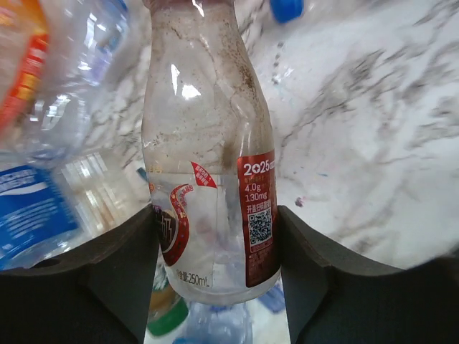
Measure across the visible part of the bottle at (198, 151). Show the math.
Real size ≈ 5.5 cm
Opposite edges: (144, 155), (273, 146)
Size in the image = √((273 - 144)² + (155 - 146)²) = 129 px
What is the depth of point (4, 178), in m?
0.23
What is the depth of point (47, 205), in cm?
23.7
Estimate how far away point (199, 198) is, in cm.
11.0
